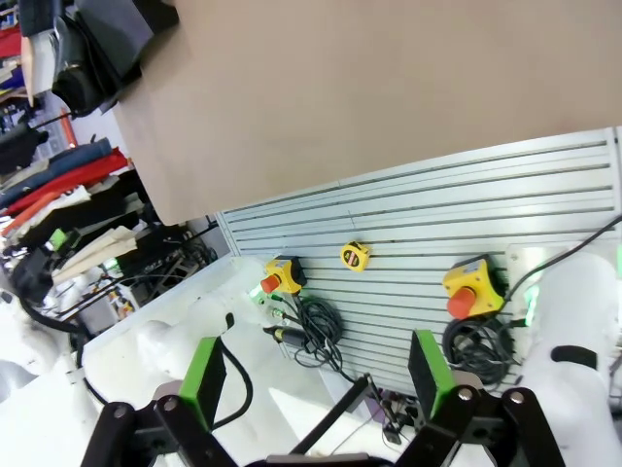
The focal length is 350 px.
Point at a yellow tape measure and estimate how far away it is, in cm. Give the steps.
Position in the image: (355, 255)
Opposite edges: (342, 250), (367, 262)
Apparent size = √((367 - 342)² + (262 - 250)²) = 28 px
Real size ≈ 5.8 cm
Depth = focal length × real size / apparent size = 350 × 5.8 / 28 = 72.5 cm
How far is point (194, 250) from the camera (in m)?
3.289
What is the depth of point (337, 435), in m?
0.960
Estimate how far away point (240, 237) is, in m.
1.017
